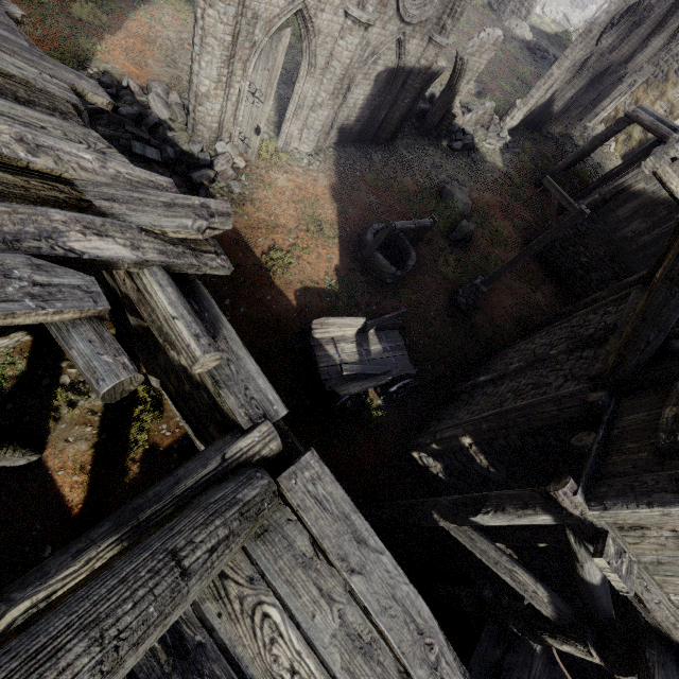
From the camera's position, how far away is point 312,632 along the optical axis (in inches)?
93.2

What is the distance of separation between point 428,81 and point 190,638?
17372 millimetres

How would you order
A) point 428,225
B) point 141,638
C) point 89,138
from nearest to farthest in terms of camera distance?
point 141,638
point 89,138
point 428,225

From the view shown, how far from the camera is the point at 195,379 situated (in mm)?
3051

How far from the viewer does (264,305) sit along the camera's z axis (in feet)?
31.3

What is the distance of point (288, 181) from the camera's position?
11.9m

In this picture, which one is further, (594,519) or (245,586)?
(594,519)

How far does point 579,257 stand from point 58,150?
1847 cm

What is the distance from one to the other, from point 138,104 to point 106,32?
12.9ft

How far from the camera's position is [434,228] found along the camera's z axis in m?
13.9

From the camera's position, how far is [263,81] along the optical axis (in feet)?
31.6

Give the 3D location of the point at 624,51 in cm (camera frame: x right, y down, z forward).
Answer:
(1725, -1745, 2056)

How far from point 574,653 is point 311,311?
28.0ft

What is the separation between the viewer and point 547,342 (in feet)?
30.7

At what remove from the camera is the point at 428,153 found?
16.3 m

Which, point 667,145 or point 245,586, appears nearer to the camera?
point 245,586

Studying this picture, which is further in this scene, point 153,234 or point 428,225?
point 428,225

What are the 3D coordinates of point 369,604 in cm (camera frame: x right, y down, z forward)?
(23, 198, 254)

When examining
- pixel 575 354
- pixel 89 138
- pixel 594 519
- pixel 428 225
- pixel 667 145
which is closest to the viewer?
pixel 89 138

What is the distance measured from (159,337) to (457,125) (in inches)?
765

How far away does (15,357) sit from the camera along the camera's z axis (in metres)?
6.87

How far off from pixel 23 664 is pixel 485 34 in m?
19.0

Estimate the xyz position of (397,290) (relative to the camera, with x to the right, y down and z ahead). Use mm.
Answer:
(2010, -1715, 11805)
